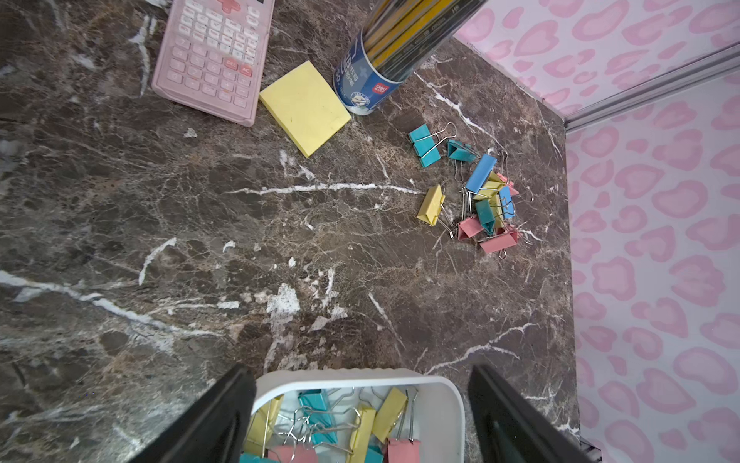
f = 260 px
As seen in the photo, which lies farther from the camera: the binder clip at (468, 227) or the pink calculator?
binder clip
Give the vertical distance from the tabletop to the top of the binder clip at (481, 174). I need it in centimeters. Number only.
5.9
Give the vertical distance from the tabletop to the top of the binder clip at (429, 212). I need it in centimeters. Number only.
1.9
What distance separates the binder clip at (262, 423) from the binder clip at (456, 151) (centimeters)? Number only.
39.7
